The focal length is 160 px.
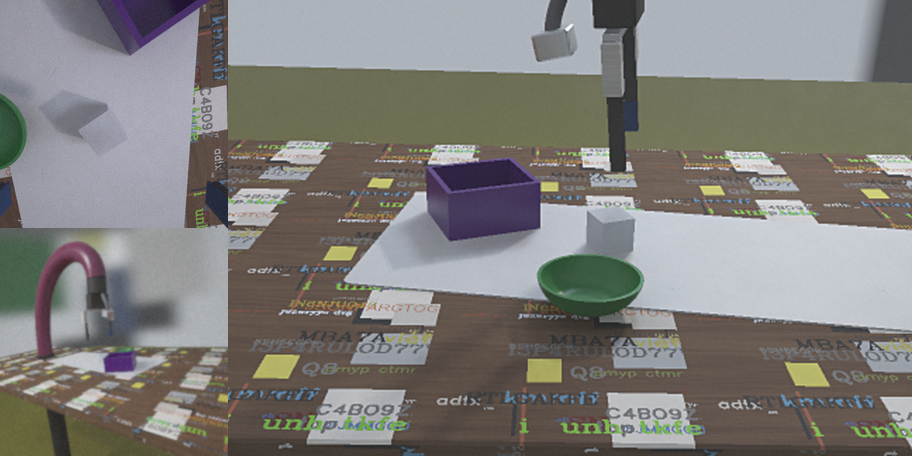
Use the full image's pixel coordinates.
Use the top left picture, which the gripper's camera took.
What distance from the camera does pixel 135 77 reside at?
0.170 meters

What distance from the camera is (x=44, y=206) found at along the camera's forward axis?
0.201 metres

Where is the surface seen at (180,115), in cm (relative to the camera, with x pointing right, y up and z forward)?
(7.4, -0.1, 18.2)

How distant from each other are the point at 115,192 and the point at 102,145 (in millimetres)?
87

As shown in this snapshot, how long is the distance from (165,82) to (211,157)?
0.355 ft

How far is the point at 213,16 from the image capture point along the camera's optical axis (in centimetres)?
16.2

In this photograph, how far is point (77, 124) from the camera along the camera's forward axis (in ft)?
0.584

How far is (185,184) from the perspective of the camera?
20.4cm

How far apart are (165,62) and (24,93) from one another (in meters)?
0.150

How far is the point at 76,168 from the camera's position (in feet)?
0.625

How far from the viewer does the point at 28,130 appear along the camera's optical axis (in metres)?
0.176

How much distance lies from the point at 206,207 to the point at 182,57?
0.631ft

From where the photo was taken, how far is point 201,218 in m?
0.220

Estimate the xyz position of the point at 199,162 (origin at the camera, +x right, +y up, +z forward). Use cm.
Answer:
(10.3, -5.9, 20.0)

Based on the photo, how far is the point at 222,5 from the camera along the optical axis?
0.525 ft

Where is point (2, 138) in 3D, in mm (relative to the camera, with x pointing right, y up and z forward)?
(-122, -27, 173)

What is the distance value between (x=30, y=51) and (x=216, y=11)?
18.6 cm
